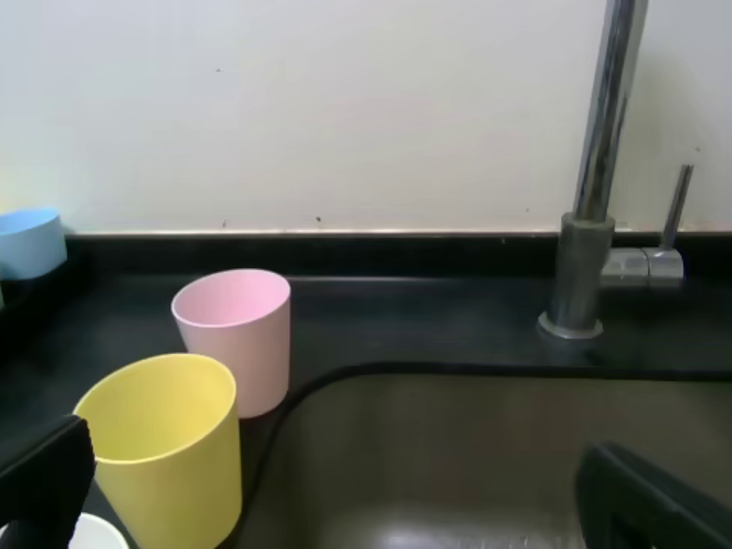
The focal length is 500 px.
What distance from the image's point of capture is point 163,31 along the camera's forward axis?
0.436 metres

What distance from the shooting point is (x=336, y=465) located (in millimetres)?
358

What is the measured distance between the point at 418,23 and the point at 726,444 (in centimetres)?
39.0

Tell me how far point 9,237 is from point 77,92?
0.500 ft

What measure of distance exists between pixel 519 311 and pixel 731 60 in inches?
10.20

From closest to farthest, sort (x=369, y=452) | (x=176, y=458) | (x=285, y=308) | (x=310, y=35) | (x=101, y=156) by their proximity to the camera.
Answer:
1. (x=176, y=458)
2. (x=285, y=308)
3. (x=369, y=452)
4. (x=310, y=35)
5. (x=101, y=156)

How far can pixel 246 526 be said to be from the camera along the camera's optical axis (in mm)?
259

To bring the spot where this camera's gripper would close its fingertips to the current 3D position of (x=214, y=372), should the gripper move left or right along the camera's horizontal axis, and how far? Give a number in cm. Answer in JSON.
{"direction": "left", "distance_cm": 7.3}

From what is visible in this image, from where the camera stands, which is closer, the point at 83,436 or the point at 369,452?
the point at 83,436

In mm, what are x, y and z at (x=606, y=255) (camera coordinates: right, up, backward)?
(175, 14, -378)

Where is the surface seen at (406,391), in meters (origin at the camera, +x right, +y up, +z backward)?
(0.030, -0.088, -0.377)

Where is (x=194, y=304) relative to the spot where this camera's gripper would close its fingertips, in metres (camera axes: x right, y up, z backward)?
(-0.111, 0.015, -0.236)

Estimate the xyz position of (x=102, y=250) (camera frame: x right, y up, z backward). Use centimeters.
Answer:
(-28.2, 2.5, -51.6)

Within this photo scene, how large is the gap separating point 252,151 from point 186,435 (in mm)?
294

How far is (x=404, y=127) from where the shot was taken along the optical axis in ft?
1.502

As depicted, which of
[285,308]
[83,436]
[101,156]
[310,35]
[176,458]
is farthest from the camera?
[101,156]

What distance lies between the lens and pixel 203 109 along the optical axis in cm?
46.3

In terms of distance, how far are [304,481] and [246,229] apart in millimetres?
269

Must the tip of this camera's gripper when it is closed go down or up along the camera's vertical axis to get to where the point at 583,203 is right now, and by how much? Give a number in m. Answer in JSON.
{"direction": "up", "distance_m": 0.087}

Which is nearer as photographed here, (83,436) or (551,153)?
(83,436)

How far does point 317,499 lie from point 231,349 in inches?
4.80

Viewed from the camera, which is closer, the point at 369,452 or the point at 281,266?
the point at 369,452

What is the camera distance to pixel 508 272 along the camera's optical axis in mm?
488

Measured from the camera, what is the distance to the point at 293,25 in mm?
427

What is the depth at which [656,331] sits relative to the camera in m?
0.405

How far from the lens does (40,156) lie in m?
0.495

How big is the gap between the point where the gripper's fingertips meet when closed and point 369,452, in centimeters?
29.3
